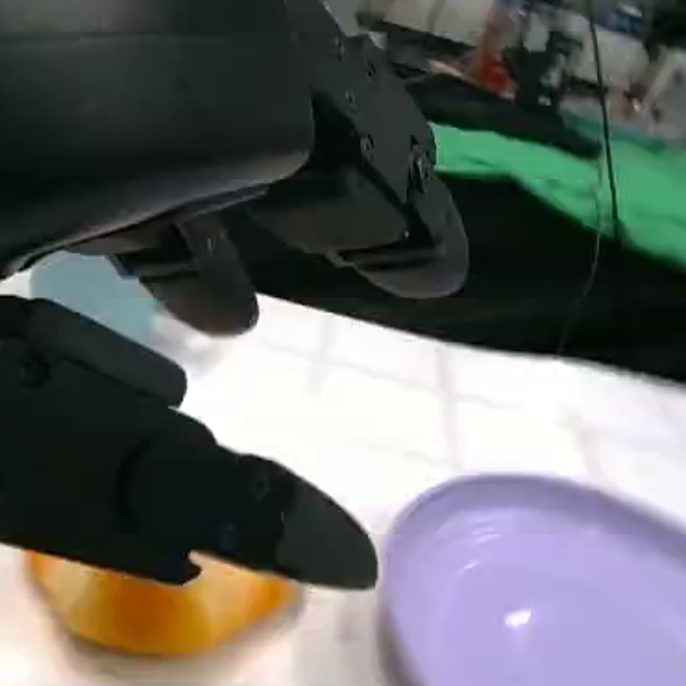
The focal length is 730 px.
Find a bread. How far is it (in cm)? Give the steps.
Location: (159, 607)
Edge pixels: (43, 602), (285, 612)
Span in pixels = sqrt((285 - 43)**2 + (612 - 602)**2) = 242 px
Actual span ~ 8.7 cm
Distance from the camera = focal length * actual span / span in pixels = 730 * 8.7 / 242 = 26.2 cm
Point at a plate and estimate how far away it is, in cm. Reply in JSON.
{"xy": [596, 651], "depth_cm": 29.4}
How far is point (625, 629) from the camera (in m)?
0.308
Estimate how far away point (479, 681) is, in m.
0.266
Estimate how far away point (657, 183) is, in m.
0.858
